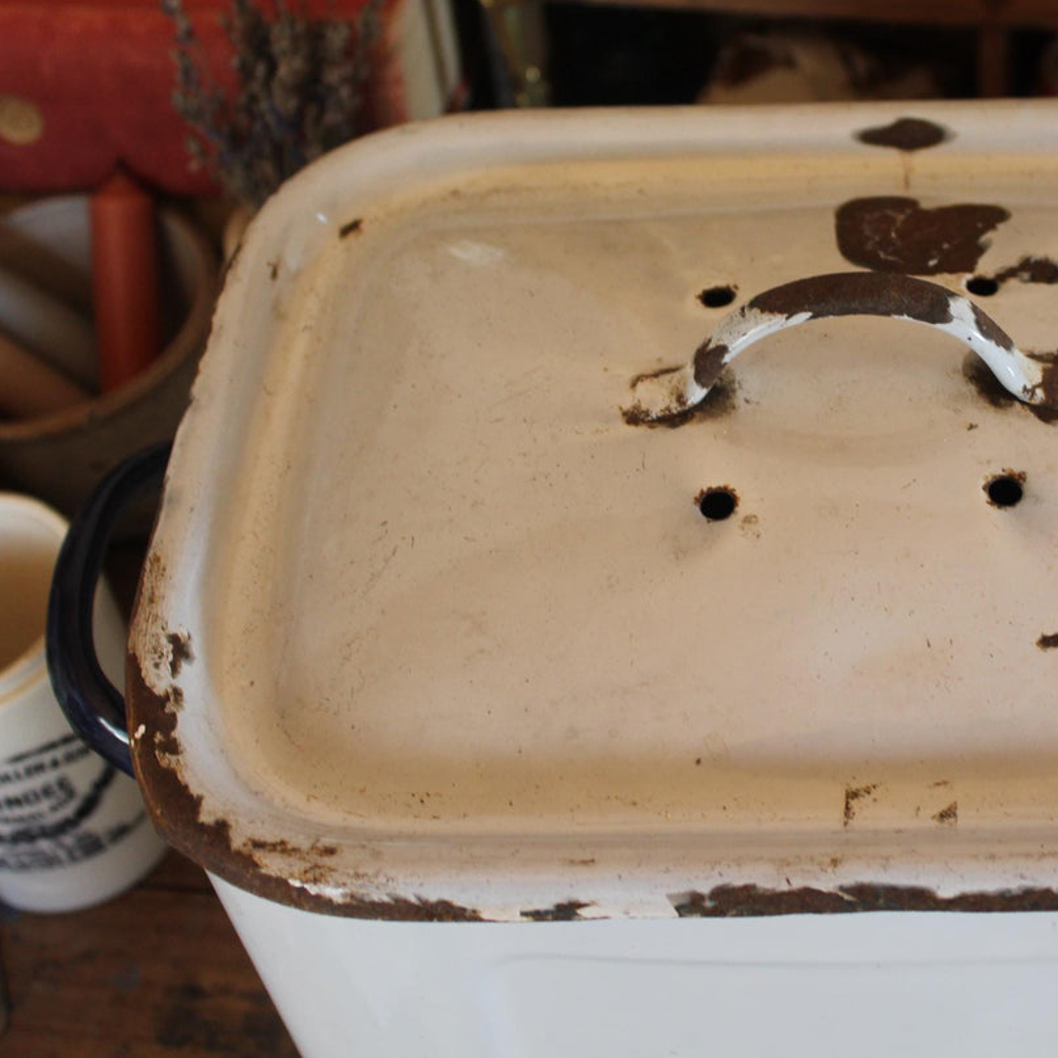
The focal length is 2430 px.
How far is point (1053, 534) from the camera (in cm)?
57.9
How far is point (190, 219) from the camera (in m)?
0.813
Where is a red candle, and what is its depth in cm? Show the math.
Pixel: (125, 279)
Edge pixels: (121, 172), (126, 382)
Size in the image = sqrt((126 - 121)^2 + (382 - 172)^2) = 210 px
Real size: about 6.9 cm
Depth = focal length * real size / size in the image = 2430 * 6.9 / 210 = 79.8 cm
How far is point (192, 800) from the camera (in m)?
0.550
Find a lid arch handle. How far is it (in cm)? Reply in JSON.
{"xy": [911, 304], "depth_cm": 56.4}
